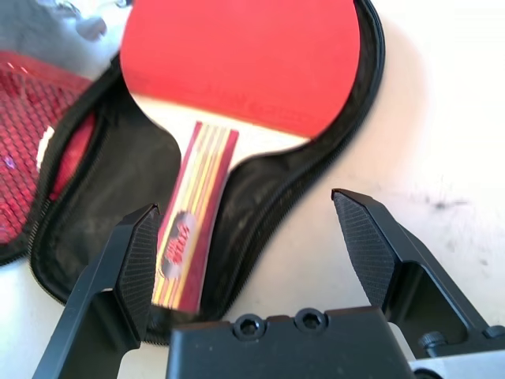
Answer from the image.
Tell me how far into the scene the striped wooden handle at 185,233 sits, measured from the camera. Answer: 160 millimetres.
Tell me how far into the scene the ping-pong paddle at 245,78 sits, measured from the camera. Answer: 187 millimetres.
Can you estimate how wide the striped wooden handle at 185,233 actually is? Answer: 25 millimetres.
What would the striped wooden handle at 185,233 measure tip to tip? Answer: 100 millimetres.
